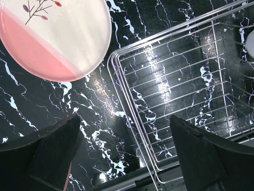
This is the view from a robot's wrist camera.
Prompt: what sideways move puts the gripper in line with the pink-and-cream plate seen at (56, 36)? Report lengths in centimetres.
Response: 13.8 cm to the left

